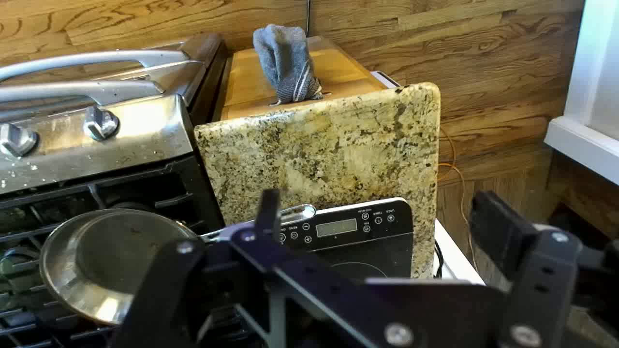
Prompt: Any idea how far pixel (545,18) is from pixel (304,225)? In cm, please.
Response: 157.8 cm

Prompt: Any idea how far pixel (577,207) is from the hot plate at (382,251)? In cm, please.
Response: 174.2 cm

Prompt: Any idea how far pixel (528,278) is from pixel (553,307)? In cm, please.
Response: 1.2 cm

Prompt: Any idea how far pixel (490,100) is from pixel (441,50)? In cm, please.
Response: 38.9 cm

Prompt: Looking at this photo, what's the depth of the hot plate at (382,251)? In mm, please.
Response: 698 mm

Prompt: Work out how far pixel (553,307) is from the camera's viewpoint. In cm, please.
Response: 7.8 cm

